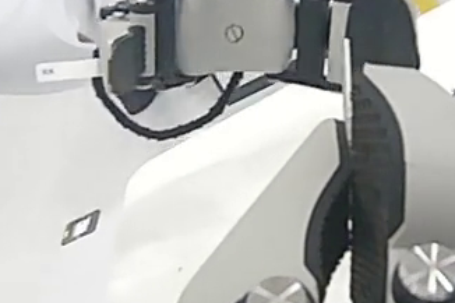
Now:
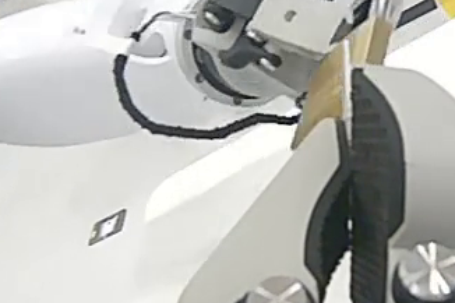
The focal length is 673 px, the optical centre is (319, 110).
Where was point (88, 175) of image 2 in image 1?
[61, 174]
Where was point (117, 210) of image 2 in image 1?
[91, 210]
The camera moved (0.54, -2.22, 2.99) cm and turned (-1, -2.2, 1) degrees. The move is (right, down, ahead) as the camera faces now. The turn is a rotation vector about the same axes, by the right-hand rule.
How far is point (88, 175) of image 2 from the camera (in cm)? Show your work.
Match in image 1: (61, 174)
Lens distortion: too large to triangulate
Estimated depth ≈ 273.0 cm
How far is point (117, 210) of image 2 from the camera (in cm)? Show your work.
Match in image 1: (91, 210)
Lens distortion: small
Without the rotation = (91, 210) rotated by (1, 2.2, -1) degrees = (122, 201)
Disparity in y = 201 - 210 = -9 px, too small to triangulate
Estimated depth ≈ 236.3 cm
